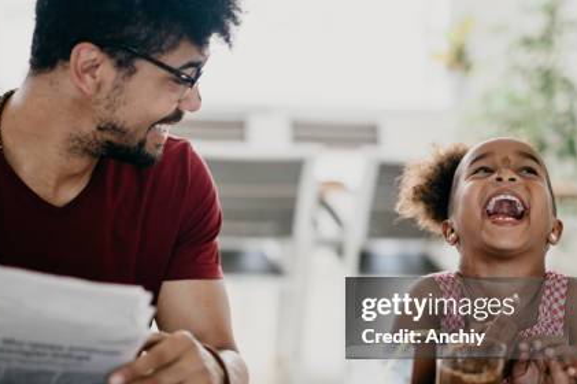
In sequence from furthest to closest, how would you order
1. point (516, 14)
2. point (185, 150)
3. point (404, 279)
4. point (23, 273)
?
point (516, 14), point (185, 150), point (404, 279), point (23, 273)

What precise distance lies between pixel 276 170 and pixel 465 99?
2744 millimetres

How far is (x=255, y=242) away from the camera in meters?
4.25

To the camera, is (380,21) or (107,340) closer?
(107,340)

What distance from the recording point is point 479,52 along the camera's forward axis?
6.33m

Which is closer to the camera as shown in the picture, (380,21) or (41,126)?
(41,126)

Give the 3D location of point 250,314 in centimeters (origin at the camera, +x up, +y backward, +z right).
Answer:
(-58, -506, -18)

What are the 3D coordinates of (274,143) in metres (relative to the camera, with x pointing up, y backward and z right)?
(0.29, -6.52, -0.08)

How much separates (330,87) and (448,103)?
728 mm

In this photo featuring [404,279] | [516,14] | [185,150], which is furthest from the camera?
[516,14]

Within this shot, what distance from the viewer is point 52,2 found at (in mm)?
1682

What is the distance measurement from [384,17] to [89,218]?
16.8 feet

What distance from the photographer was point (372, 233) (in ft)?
13.9

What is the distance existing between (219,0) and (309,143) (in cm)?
407

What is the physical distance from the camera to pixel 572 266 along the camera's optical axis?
18.4 feet

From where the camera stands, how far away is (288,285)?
4074 mm

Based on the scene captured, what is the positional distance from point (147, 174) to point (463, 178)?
52 centimetres

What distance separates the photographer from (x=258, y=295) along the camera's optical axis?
546cm

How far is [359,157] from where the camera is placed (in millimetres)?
6083

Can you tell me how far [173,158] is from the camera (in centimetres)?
181

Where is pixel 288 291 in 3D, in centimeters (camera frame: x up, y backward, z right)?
(-38, -410, 0)

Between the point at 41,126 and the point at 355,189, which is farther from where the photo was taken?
the point at 355,189

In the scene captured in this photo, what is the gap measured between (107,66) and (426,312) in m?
0.62
